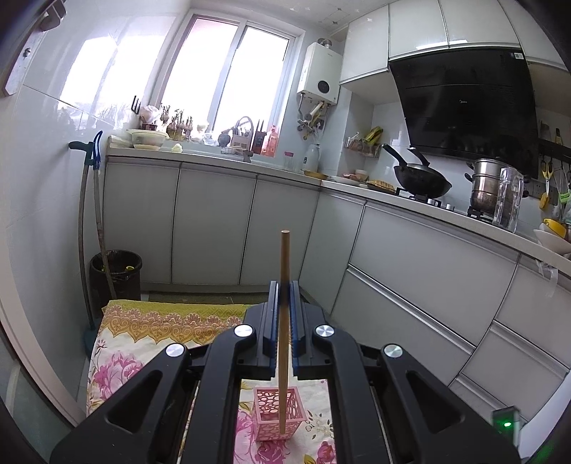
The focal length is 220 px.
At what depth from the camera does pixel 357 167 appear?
1.65 m

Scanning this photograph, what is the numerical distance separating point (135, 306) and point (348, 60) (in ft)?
6.43

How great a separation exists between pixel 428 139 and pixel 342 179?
680mm

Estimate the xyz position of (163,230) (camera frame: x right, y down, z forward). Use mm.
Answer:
(-614, -13, 990)

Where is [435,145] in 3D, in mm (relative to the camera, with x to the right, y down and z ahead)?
(906, -531, 1026)

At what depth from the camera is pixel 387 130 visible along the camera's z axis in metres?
1.48

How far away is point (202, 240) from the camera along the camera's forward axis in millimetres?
1096

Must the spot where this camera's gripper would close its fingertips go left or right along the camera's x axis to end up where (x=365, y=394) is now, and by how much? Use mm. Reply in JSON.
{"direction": "right", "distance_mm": 23}

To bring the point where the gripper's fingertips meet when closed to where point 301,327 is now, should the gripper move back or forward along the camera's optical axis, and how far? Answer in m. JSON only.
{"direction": "back", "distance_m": 0.050}

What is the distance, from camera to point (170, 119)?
4.208 feet

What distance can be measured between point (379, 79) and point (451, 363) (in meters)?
1.59

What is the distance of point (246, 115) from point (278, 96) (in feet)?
1.12

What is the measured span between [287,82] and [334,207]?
1245 mm

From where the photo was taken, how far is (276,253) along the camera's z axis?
132.1cm

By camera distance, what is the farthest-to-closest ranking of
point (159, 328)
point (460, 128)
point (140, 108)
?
point (140, 108) > point (460, 128) > point (159, 328)

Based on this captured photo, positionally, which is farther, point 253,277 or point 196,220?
point 253,277

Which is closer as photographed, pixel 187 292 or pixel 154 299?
pixel 154 299

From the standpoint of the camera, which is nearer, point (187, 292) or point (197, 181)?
point (197, 181)

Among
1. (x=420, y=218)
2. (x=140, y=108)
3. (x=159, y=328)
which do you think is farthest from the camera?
(x=140, y=108)

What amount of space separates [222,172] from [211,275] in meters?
0.56

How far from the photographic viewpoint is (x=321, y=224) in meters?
1.28

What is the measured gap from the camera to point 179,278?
1.10 meters

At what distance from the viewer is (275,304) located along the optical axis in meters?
0.10

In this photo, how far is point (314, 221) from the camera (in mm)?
1353

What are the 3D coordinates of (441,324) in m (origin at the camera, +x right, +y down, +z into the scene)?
(0.548, 0.322, 0.581)

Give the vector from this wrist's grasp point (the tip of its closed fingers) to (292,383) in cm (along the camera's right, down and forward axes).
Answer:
(1.5, 31.5, 29.6)

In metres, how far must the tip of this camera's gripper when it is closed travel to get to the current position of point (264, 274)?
1.23
